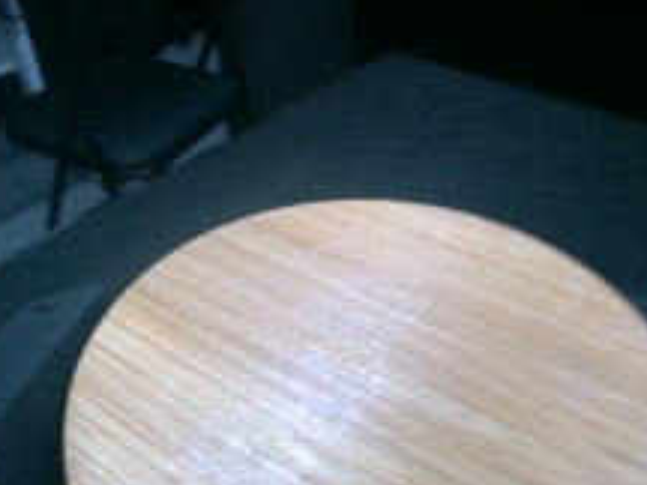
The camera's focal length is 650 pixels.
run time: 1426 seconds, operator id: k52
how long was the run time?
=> 1426 seconds
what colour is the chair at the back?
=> black or very dark
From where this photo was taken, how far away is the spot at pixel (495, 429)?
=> Approx. 0.070 m
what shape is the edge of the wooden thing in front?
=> it's curved, like part of a circle or oval.
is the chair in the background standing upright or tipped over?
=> standing upright
